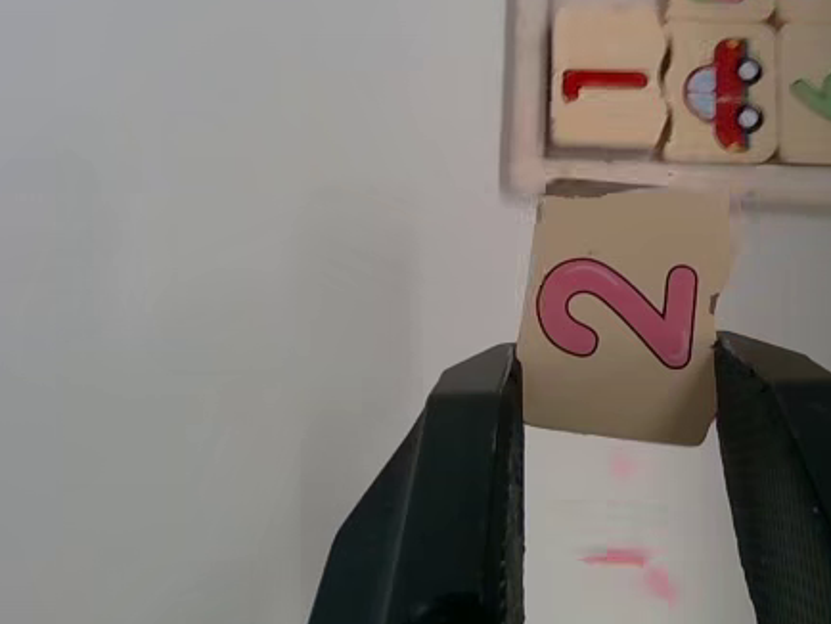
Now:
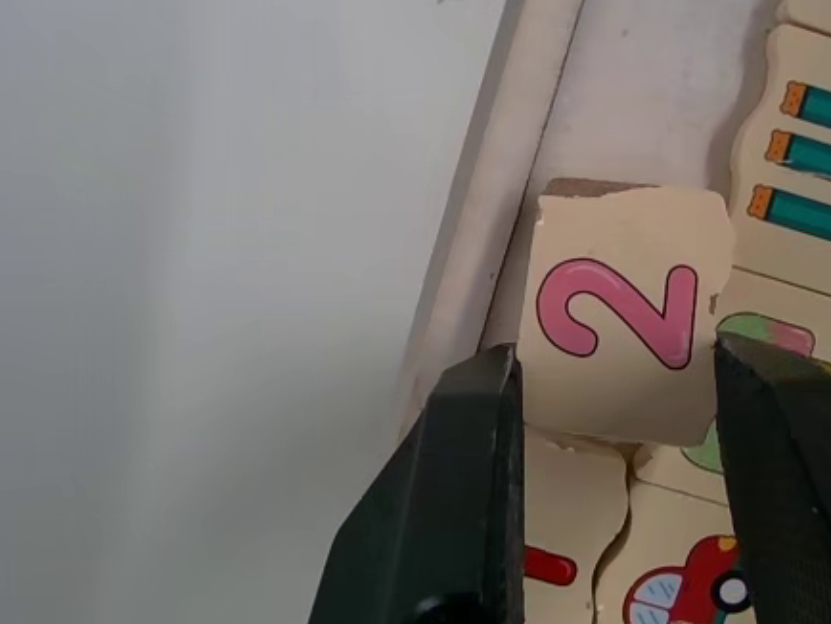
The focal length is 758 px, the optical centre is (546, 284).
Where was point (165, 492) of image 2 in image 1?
[380, 115]
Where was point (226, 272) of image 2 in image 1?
out of view
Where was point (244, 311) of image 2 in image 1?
out of view
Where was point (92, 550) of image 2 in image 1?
[339, 165]
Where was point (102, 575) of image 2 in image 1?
[348, 180]
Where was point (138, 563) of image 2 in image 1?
[370, 166]
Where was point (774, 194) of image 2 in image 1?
out of view
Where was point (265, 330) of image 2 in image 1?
[422, 1]
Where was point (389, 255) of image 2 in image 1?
out of view
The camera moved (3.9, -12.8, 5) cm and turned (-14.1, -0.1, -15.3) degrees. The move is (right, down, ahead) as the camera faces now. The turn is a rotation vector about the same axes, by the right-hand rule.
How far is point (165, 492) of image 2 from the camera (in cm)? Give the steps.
Match in image 1: (380, 115)
Lens distortion: small
Without the rotation = (380, 115) rotated by (14.1, 0.1, 15.3) degrees = (447, -138)
Parallax in y = -138 - 492 = -630 px
Pixels from centre = -138 - 284 = -422 px
Depth = (focal length * move down - pixels from centre * move ahead) / parallax = (758 * (-12.8) - (-422) * 5) / (-630) = (-9702.4 - (-2110)) / (-630) = -7592.4 / (-630) = 12.1 cm
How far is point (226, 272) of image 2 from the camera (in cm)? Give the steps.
Match in image 1: out of view, so can't triangulate
Depth: about 11.6 cm
